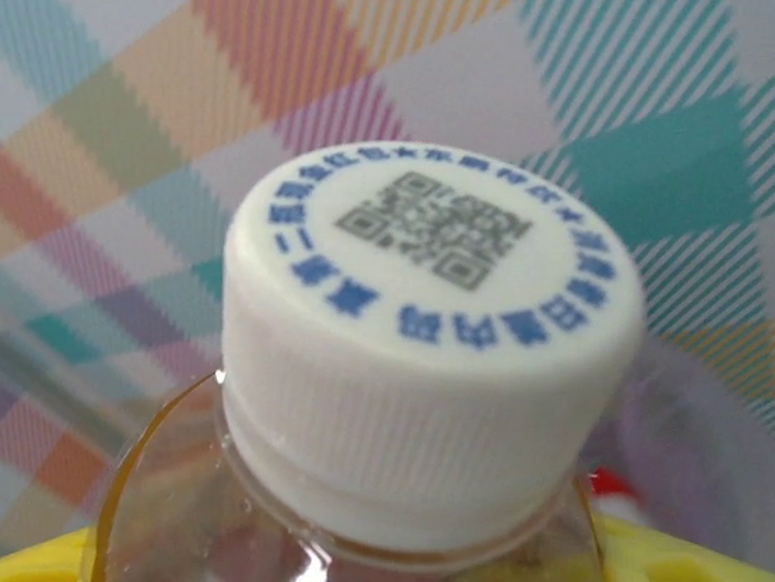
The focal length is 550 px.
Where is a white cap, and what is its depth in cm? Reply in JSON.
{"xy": [434, 315], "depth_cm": 5.6}
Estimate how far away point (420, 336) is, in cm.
5.3
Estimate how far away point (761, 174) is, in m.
0.307
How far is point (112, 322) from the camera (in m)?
0.653
